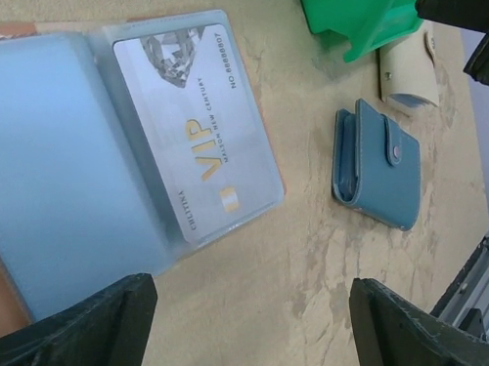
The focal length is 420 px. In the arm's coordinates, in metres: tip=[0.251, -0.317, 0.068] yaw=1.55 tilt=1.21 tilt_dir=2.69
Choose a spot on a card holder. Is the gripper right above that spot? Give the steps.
Card holder: at (377, 184)
Going straight down, the gripper lands at: (158, 286)
Offset right in the picture ≈ 0.165 m
Offset up in the picture ≈ 0.075 m
Picture right, in the arm's axes = (cos(yaw), sin(yaw)) = (cos(1.55), sin(1.55)) = (0.021, 1.000)
Picture up, in the arm's axes = (-sin(yaw), cos(yaw)) = (-1.000, 0.021)
Move = offset right × picture right + offset up × picture up = 0.165 × (0.021, 1.000) + 0.075 × (-1.000, 0.021) = (-0.072, 0.167) m
New position = tip + move = (0.251, -0.317) + (-0.072, 0.167) = (0.179, -0.150) m
Distance to move = √((-0.072)² + 0.167²) = 0.182 m
Lined up (within 0.02 m)? 0.182 ≥ 0.02, so no
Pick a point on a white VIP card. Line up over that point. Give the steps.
White VIP card: at (185, 77)
Going straight down, the gripper lands at: (158, 286)
Offset right in the picture ≈ -0.008 m (as if seen from straight overhead; perspective puts the point's pixel right of the landing spot)
Offset up in the picture ≈ 0.088 m
Picture right, in the arm's axes = (cos(yaw), sin(yaw)) = (cos(1.55), sin(1.55)) = (0.021, 1.000)
Picture up, in the arm's axes = (-sin(yaw), cos(yaw)) = (-1.000, 0.021)
Move = offset right × picture right + offset up × picture up = -0.008 × (0.021, 1.000) + 0.088 × (-1.000, 0.021) = (-0.088, -0.006) m
New position = tip + move = (0.251, -0.317) + (-0.088, -0.006) = (0.163, -0.323) m
Distance to move = √((-0.088)² + (-0.006)²) = 0.088 m
Lined up before moving (within 0.02 m)? 0.088 ≥ 0.02, so no
